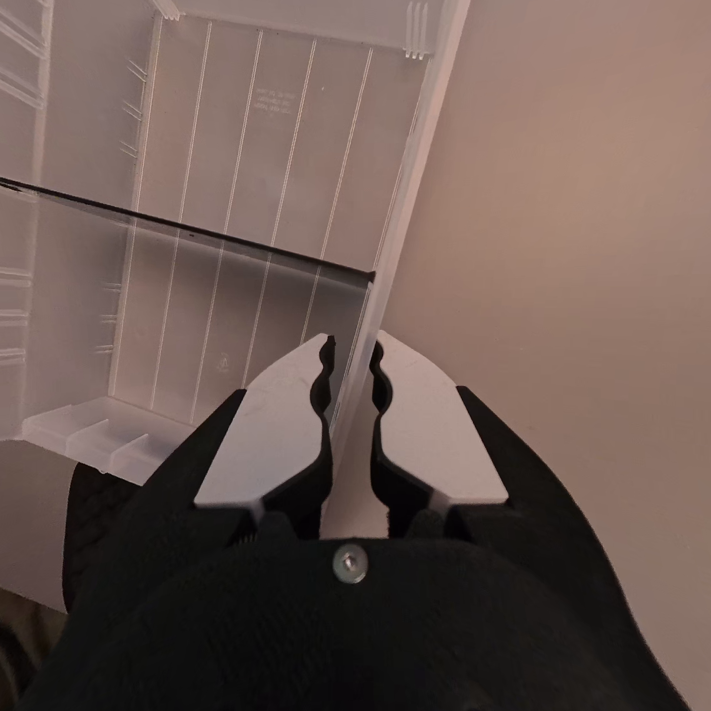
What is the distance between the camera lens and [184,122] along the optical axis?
0.195m

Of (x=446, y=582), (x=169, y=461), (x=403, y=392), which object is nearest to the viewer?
(x=446, y=582)

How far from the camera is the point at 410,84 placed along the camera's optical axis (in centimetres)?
17.0

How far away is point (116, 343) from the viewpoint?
0.734 ft

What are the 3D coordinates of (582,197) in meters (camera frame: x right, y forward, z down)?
(0.125, 0.164, -0.087)

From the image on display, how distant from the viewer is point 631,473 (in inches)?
6.98

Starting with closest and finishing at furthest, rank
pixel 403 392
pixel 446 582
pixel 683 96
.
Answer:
pixel 446 582, pixel 403 392, pixel 683 96

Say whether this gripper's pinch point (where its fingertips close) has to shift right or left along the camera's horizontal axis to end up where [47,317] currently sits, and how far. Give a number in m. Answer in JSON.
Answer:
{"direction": "left", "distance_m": 0.189}

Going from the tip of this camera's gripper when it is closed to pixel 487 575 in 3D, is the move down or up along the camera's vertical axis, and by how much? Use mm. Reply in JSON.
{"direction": "down", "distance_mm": 43}

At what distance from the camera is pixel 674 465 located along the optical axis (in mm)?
173

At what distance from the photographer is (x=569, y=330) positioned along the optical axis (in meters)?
0.174

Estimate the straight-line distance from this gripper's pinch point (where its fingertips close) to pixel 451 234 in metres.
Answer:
0.093

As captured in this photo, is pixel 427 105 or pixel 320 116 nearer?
pixel 427 105

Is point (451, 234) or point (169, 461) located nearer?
point (169, 461)

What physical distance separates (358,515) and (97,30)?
330 mm

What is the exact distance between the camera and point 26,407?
18.8 cm

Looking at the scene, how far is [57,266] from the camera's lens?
0.181 meters

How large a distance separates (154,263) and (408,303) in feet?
0.591

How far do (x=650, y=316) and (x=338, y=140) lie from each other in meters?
0.205

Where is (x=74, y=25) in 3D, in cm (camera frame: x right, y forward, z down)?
(-14.7, 15.6, -17.3)

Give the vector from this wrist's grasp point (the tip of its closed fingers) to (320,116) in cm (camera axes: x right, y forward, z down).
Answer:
(-2.0, 3.5, -13.7)

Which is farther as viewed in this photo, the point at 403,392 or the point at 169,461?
the point at 403,392

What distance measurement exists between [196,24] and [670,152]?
0.282 meters

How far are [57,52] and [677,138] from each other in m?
0.322

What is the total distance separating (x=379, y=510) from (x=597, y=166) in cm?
24.4

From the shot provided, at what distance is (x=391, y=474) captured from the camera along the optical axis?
7.0 cm

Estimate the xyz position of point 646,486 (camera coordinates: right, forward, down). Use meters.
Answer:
(0.173, 0.177, 0.078)
